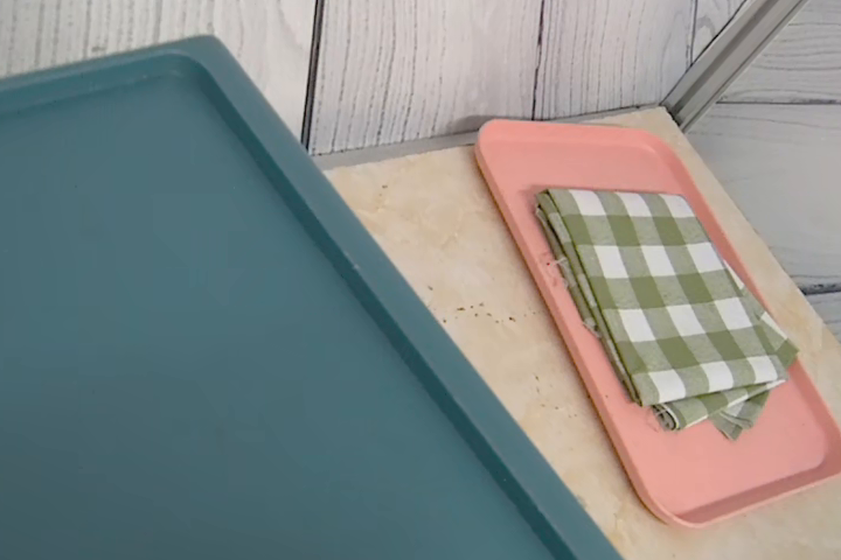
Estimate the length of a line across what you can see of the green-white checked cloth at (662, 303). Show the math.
Physical size: about 19.7 cm
Edge pixels: (576, 189), (751, 422)
Size in pixels = sqrt((751 - 576)^2 + (422 - 189)^2) = 291 px
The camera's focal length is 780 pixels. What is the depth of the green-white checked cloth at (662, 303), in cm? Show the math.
Depth = focal length * physical size / size in pixels = 780 * 19.7 / 291 = 52.8 cm
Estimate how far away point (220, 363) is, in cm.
13.7
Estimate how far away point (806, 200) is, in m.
0.719
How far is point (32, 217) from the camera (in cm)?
13.8
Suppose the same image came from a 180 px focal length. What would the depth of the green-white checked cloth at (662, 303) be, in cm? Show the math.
Depth = focal length * physical size / size in pixels = 180 * 19.7 / 291 = 12.2 cm
